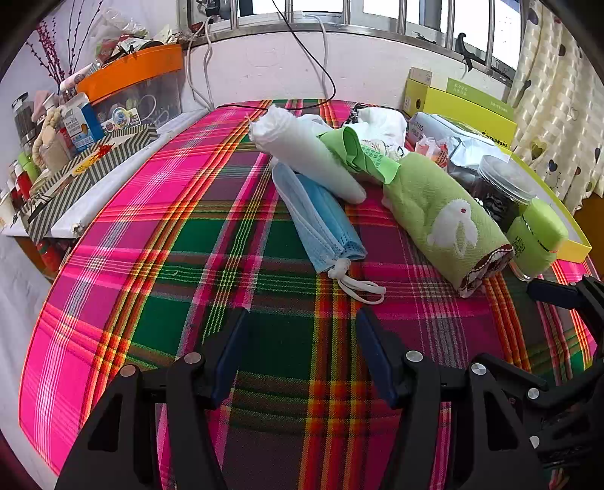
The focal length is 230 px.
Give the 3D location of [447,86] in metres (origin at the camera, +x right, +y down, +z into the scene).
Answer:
(0.296, -0.338, 0.306)

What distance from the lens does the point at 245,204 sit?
19.6cm

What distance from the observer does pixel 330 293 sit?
0.453 ft

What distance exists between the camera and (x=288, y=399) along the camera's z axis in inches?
3.84

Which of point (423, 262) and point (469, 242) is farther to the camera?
point (423, 262)

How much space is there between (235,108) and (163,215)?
0.41 metres

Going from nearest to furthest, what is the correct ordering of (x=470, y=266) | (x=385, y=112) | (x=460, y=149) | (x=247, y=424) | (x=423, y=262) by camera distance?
(x=247, y=424) < (x=470, y=266) < (x=423, y=262) < (x=460, y=149) < (x=385, y=112)

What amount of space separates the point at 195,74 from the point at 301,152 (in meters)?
0.60

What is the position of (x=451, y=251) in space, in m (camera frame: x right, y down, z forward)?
(0.094, -0.001, 0.123)

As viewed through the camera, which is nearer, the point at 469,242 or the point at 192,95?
the point at 469,242

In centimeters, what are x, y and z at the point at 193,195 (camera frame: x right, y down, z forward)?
(-10.7, -5.7, 20.9)

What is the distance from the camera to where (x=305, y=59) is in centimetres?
42.1

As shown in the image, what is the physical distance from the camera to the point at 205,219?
7.25 inches

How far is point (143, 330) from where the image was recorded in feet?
0.39

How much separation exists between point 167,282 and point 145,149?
1.154 ft

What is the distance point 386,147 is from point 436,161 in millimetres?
50

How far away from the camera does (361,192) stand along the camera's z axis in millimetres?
180

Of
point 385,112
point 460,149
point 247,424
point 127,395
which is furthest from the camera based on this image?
point 385,112

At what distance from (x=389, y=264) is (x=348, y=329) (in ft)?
0.19

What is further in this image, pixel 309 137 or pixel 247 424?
pixel 309 137

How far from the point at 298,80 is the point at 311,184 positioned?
0.50 metres

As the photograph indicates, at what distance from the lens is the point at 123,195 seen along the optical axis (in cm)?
22.2

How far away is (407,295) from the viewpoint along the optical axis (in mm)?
135
